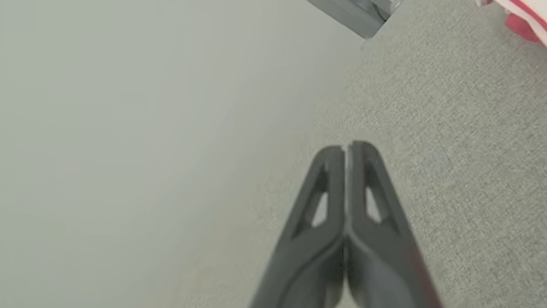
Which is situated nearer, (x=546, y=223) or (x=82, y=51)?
(x=546, y=223)

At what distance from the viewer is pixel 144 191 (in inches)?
36.70

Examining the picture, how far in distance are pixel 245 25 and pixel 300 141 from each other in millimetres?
330

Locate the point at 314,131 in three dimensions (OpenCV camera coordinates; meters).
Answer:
(0.038, -0.021, 0.458)

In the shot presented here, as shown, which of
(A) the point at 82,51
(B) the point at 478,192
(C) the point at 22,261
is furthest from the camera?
(C) the point at 22,261

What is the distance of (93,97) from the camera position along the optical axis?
822 millimetres

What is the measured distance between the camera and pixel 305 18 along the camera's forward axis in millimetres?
739

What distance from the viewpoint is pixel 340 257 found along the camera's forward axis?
0.081m

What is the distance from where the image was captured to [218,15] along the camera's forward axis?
0.740 metres

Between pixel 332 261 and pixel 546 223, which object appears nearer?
pixel 332 261

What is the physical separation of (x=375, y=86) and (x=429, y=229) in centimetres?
16.0

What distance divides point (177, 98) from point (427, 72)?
553mm

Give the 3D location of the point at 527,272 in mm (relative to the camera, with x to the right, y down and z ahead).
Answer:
(106, 50, 204)

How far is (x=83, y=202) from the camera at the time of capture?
946mm

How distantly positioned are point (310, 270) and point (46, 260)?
41.79 inches

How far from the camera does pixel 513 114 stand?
24.5 centimetres

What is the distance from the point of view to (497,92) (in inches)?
10.29

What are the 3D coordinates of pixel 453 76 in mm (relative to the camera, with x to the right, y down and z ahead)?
(113, -49, 303)

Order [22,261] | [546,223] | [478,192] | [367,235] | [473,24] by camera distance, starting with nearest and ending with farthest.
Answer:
[367,235] → [546,223] → [478,192] → [473,24] → [22,261]

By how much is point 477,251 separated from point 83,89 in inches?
28.17

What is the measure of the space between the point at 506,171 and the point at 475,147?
2.7cm

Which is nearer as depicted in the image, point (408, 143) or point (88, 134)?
point (408, 143)

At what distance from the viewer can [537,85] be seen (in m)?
0.239
